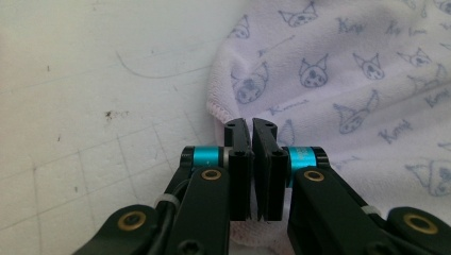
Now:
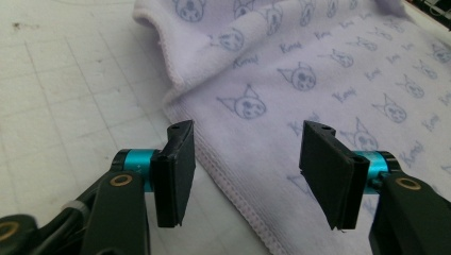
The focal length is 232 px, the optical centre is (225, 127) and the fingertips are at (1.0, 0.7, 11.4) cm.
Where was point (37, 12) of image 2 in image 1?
[125, 94]
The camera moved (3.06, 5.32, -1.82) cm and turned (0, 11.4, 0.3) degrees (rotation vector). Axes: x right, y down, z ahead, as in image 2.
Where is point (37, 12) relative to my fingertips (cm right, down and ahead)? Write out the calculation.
In image 1: (125, 94)
Lens distortion: small
Without the rotation = (125, 94) rotated by (0, -11.4, -0.3) degrees = (64, 91)
Shift in y = 91 - 12 = 79 px
Pixels from centre = 91 - 127 = -36 px
Depth = (focal length × move down - pixels from centre × move ahead) / shift = (232 × 5.32 - (-36) × (-1.82)) / 79 = (1234.24 - 65.52) / 79 = 1168.72 / 79 = 14.8 cm
Right of the camera = (x - centre x) × depth / focal length = (37 - 225) × 14.8 / 232 = -12.0 cm
Down from the camera = (y - centre y) × depth / focal length = (12 - 127) × 14.8 / 232 = -7.3 cm
Offset = (right, down, depth) - fingertips = (-12.0, -7.3, 14.8) - (1.0, 0.7, 11.4) = (-13.0, -8.0, 3.4) cm
Is that point where the fingertips would close? no
